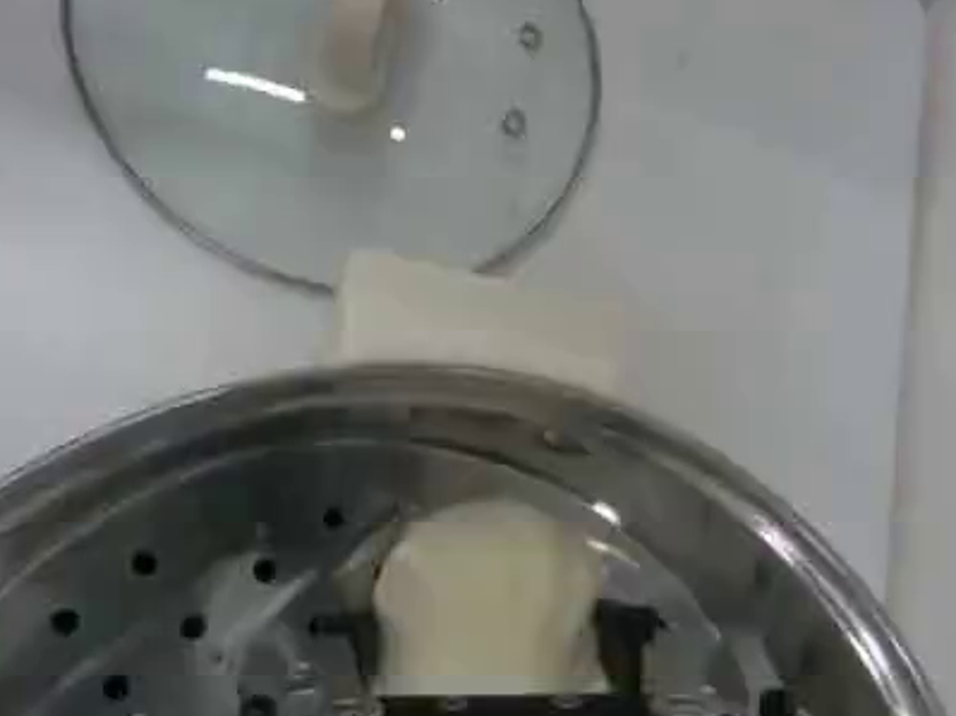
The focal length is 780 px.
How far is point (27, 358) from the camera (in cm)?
35.2
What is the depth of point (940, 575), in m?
0.434
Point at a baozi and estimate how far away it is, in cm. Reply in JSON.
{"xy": [485, 597], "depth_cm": 19.5}
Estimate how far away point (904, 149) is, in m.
0.514
